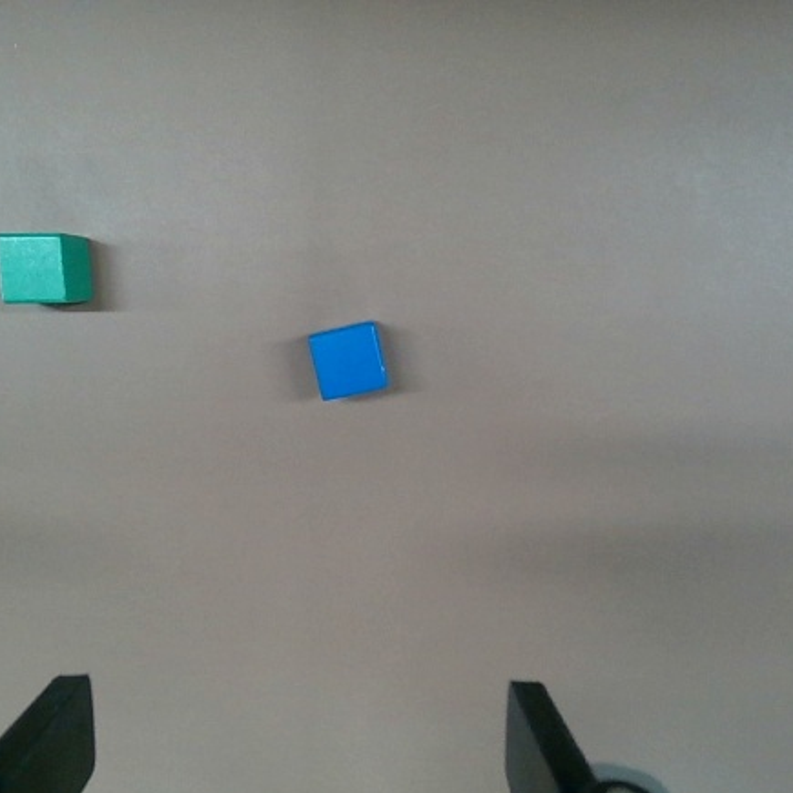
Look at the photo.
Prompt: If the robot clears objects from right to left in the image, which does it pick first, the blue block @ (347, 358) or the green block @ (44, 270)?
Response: the blue block

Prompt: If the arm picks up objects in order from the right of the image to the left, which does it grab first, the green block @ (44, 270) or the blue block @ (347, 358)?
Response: the blue block

